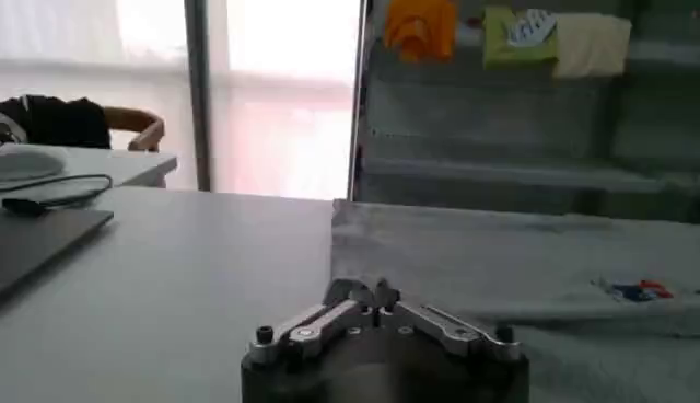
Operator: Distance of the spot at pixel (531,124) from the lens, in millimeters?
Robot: I'd estimate 1374 mm.
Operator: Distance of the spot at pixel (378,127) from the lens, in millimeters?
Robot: I'd estimate 1376 mm.
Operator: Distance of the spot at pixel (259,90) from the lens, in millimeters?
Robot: I'd estimate 1557 mm.
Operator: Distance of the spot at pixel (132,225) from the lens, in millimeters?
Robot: I'd estimate 395 mm.
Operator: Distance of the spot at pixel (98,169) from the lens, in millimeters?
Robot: I'd estimate 571 mm.
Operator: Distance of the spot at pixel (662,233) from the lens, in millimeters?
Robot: I'd estimate 484 mm.
